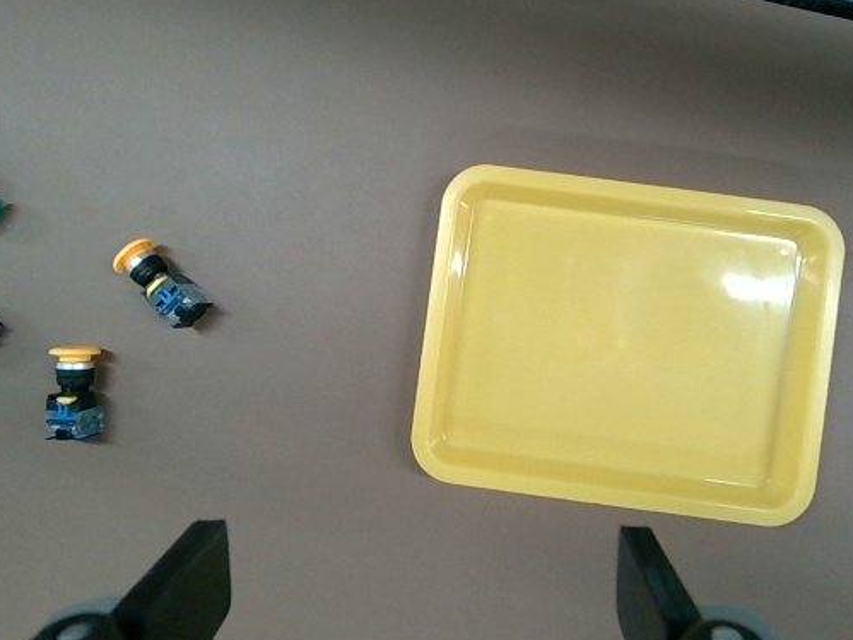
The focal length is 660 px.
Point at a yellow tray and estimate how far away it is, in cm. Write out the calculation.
Location: (629, 339)
Endpoints: (428, 319), (828, 370)
Size in the image = sqrt((828 - 428)^2 + (370 - 319)^2) = 403 px
Actual size: about 33.1 cm
Depth = focal length * actual size / size in the image = 660 * 33.1 / 403 = 54.2 cm
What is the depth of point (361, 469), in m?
0.574
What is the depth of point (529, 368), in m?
0.570
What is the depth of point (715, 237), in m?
0.567
